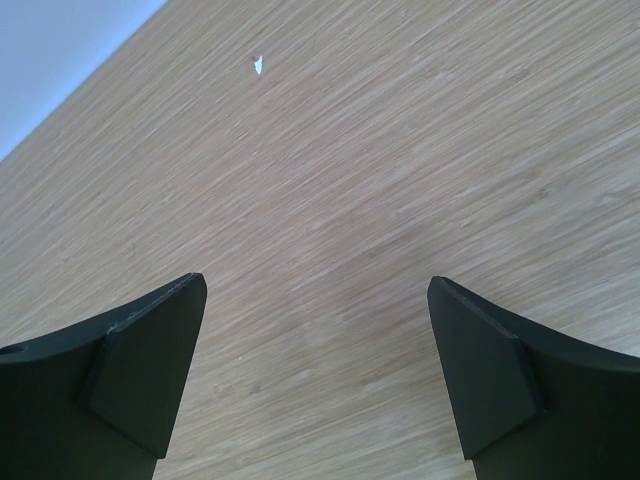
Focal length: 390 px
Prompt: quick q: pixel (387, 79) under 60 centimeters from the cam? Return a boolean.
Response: true

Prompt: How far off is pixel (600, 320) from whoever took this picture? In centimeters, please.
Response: about 18.2 centimeters

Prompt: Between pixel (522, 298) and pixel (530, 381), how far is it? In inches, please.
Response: about 5.4 inches

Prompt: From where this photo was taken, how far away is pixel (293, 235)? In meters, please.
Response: about 0.281 meters

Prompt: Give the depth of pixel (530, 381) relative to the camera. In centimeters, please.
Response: about 7.9 centimeters

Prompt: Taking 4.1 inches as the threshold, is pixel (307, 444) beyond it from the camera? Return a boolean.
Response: true

